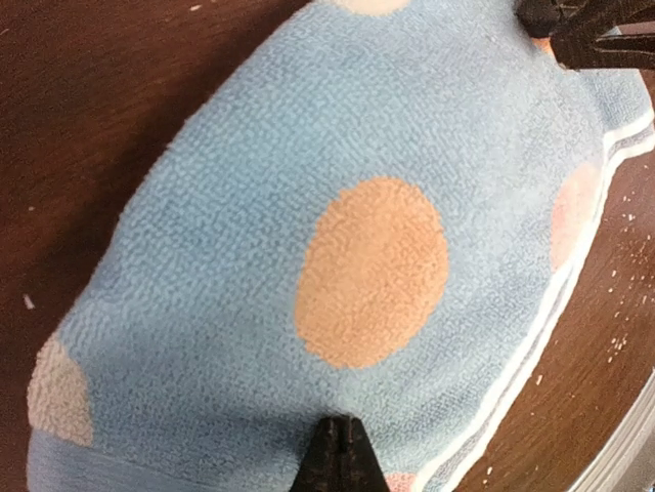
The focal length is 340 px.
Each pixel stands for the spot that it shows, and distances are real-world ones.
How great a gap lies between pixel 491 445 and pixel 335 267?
0.395 ft

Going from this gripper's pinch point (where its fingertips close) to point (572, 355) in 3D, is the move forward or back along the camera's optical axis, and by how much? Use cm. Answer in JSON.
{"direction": "forward", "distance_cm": 5.3}

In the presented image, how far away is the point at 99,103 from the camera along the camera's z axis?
0.217 feet

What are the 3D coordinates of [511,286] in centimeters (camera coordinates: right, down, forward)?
(5.8, 1.0, 10.4)

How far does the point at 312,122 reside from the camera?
0.075 meters

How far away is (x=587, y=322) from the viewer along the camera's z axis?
14.9 centimetres

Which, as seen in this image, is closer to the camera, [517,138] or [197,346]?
[197,346]

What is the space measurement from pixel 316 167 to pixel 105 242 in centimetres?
5.5

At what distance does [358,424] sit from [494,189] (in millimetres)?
79

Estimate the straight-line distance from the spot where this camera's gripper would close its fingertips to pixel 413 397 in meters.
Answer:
0.025

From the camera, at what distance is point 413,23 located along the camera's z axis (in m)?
0.080

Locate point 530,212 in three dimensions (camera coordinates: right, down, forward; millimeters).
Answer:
(66, -15, 104)

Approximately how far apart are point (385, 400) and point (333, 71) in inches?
3.47

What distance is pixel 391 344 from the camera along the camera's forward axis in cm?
9.0

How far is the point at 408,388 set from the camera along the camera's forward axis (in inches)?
3.68

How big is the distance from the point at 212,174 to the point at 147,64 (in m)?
0.038

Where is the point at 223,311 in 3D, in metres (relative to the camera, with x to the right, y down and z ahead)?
(-0.025, 0.012, 0.073)

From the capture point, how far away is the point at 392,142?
3.25 inches

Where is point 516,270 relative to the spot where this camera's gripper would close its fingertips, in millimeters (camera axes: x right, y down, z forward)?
(59, -49, 11)

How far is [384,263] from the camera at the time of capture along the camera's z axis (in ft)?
0.282

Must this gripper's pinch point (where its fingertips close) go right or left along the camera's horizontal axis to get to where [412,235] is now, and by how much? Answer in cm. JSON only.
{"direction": "right", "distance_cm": 1.9}

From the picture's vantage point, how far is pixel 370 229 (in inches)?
3.28

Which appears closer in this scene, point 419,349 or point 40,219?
point 40,219

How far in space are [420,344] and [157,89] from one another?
0.098 meters

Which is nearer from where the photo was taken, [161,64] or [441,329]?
[161,64]
